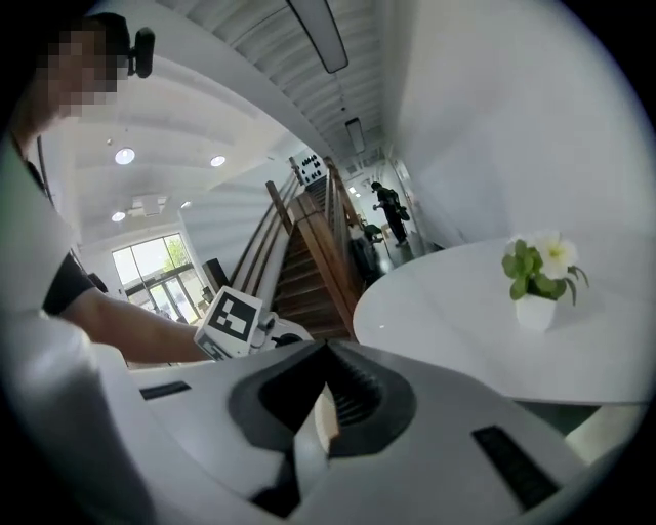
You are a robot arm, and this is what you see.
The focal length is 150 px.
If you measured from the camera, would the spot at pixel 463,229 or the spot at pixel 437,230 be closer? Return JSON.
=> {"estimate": "spot at pixel 463,229"}
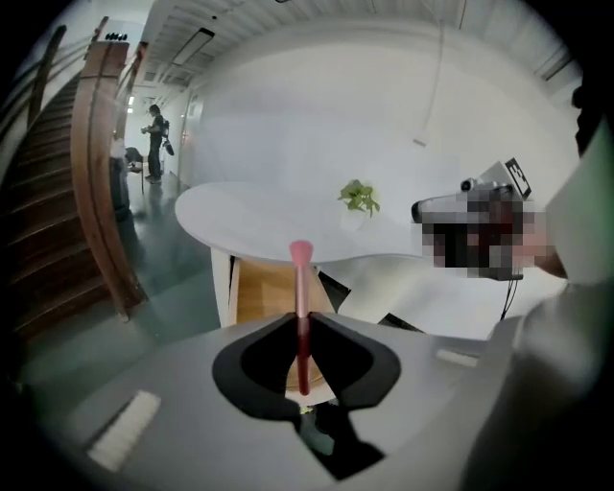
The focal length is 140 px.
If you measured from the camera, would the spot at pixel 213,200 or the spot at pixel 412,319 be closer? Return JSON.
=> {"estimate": "spot at pixel 213,200"}
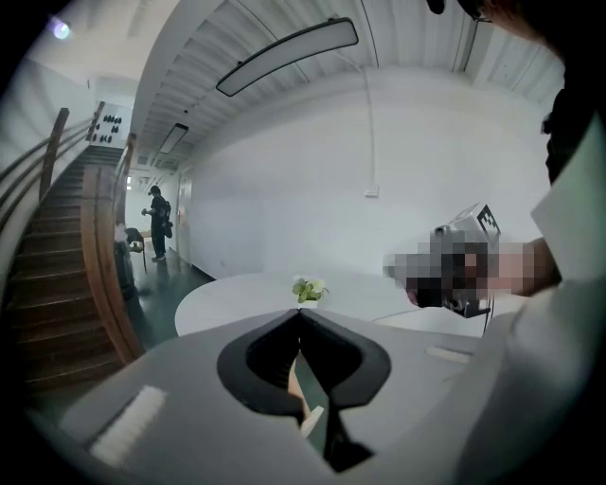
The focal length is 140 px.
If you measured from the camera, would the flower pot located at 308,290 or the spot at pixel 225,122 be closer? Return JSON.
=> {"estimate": "flower pot located at 308,290"}
